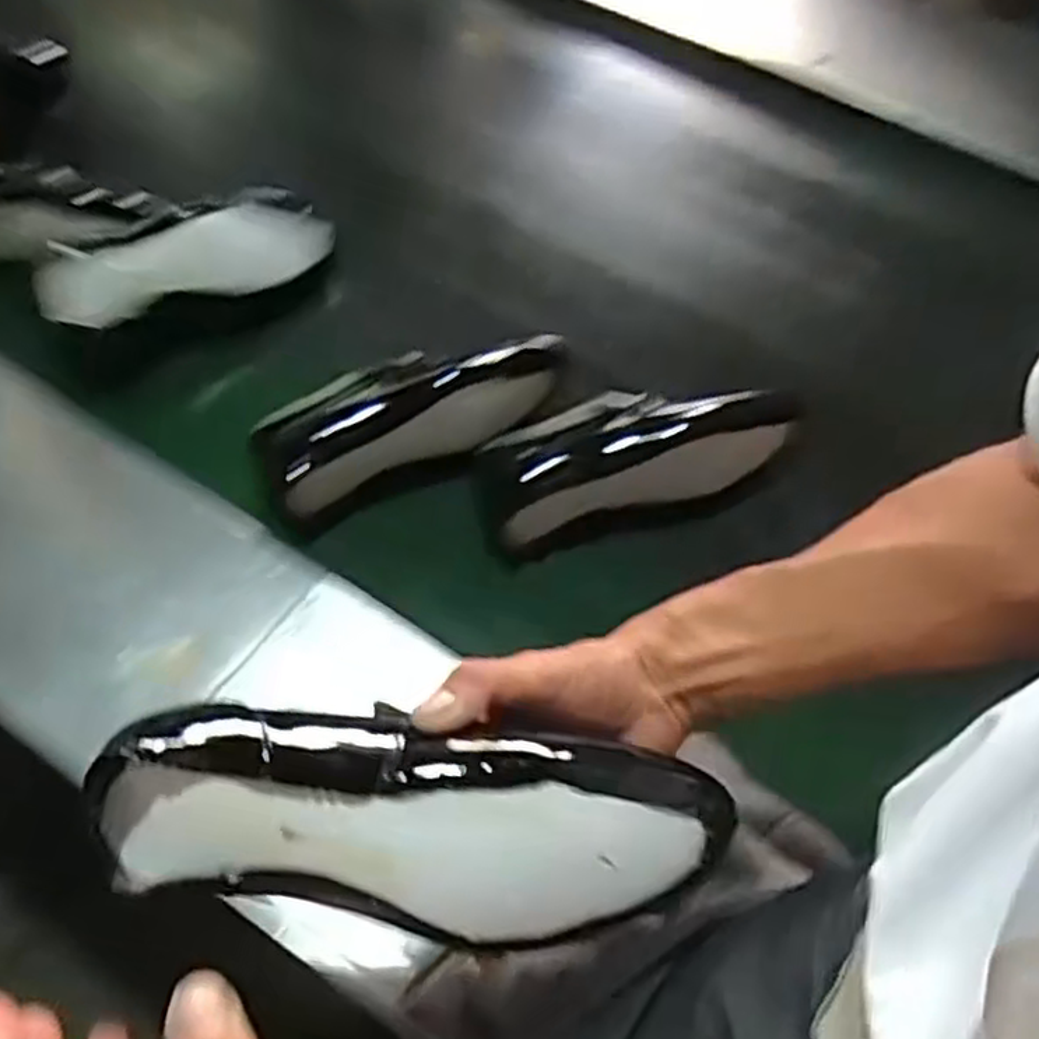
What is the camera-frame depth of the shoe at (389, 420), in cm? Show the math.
Edges: (260, 483), (565, 345)
Actual size across the line of sight ≈ 28.0 cm
Size in the image = √((565 − 260)² + (483 − 345)²) = 335 px
Focal length ≈ 970 px
Distance = focal length × actual size / size in the image = 970 × 28.0 / 335 = 81.1 cm
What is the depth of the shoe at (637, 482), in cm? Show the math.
Edges: (479, 504), (798, 409)
Actual size across the line of sight ≈ 27.0 cm
Size in the image = √((798 − 479)² + (504 − 409)²) = 333 px
Distance = focal length × actual size / size in the image = 970 × 27.0 / 333 = 78.6 cm
